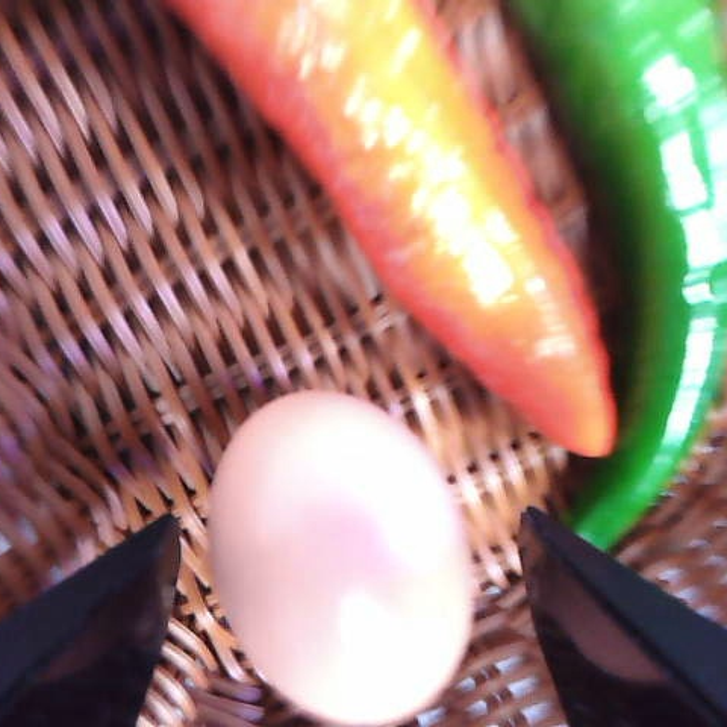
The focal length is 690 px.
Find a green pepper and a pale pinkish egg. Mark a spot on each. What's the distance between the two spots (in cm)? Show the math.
Green pepper: pixel (659, 229), depth: about 12.0 cm
Pale pinkish egg: pixel (341, 555), depth: about 11.2 cm
Gap across the image: about 7.8 cm
Depth gap = 12.0 - 11.2 = 0.8 cm
Straight-line distance = sqrt(gap across the image^2 + depth gap^2) = sqrt(7.8^2 + 0.8^2) = 7.8 cm
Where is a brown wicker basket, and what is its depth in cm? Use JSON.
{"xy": [37, 305], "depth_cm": 13.2}
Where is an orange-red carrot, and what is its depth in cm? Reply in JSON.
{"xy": [417, 212], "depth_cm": 11.2}
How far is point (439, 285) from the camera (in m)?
0.118
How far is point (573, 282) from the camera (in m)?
0.127
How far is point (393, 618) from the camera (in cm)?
11.2
